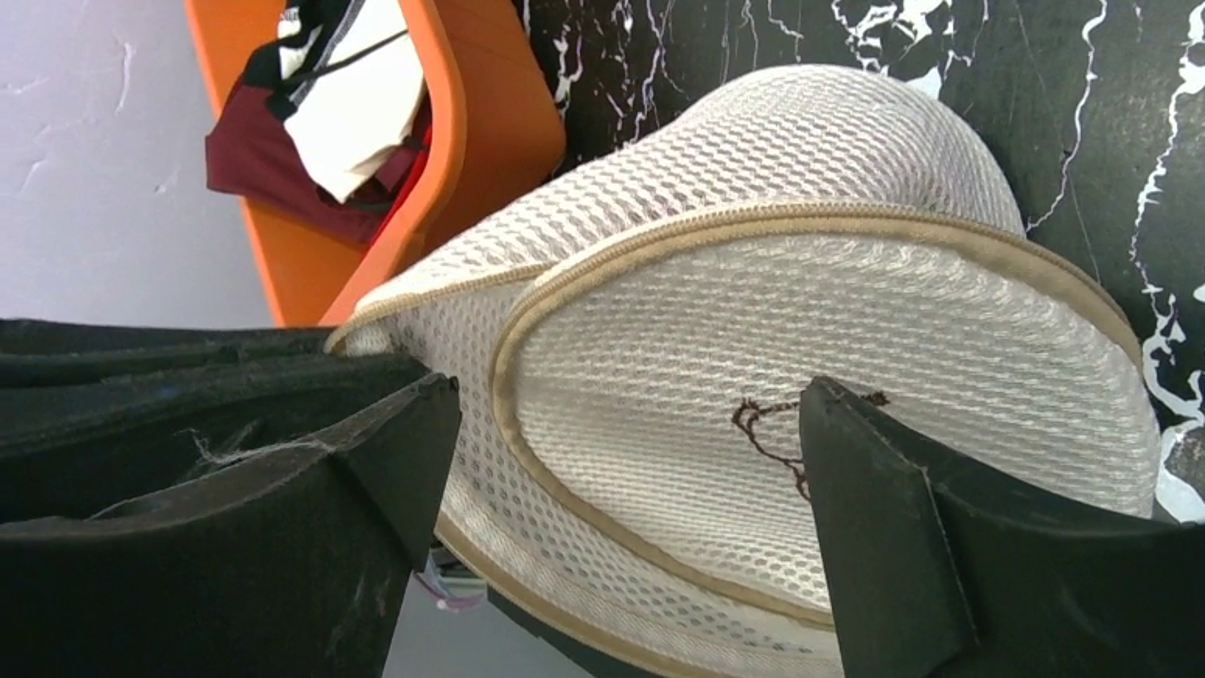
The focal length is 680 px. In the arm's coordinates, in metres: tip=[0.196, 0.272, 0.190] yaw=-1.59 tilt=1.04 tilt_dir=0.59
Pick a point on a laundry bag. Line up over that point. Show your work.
Laundry bag: at (784, 246)
Spot straight below the gripper: (647, 386)
Offset right in the picture ≈ 0.035 m
Offset up in the picture ≈ 0.032 m
Picture right, in the arm's axes = (cos(yaw), sin(yaw)) = (cos(-1.59), sin(-1.59)) = (-0.019, -1.000)
Picture up, in the arm's axes = (-sin(yaw), cos(yaw)) = (1.000, -0.019)
Move = offset right × picture right + offset up × picture up = 0.035 × (-0.019, -1.000) + 0.032 × (1.000, -0.019) = (0.031, -0.036) m
Goal = tip + move = (0.196, 0.272) + (0.031, -0.036) = (0.227, 0.236) m
Distance to move = √(0.031² + (-0.036)²) = 0.048 m
Lined up before the move (within 0.02 m)? 0.048 ≥ 0.02, so no
